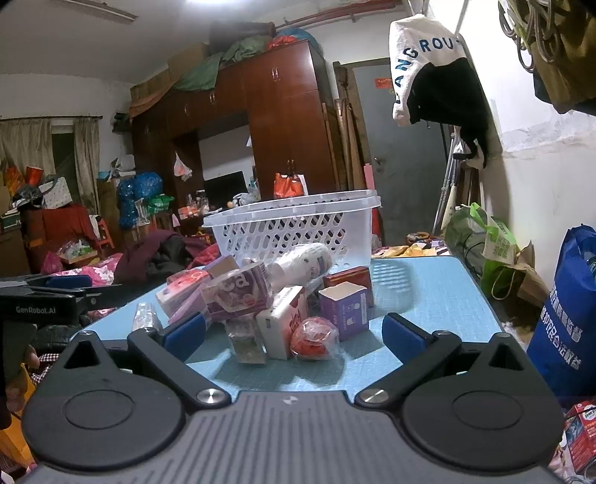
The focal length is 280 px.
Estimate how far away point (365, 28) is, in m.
2.30
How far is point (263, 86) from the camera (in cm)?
239.4
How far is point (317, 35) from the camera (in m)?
2.52
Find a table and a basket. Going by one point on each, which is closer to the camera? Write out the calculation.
Table: at (428, 298), depth ≈ 32.3 cm
Basket: at (298, 231), depth ≈ 39.5 cm
Comparison: 32.3 < 39.5
Closer to the camera: table
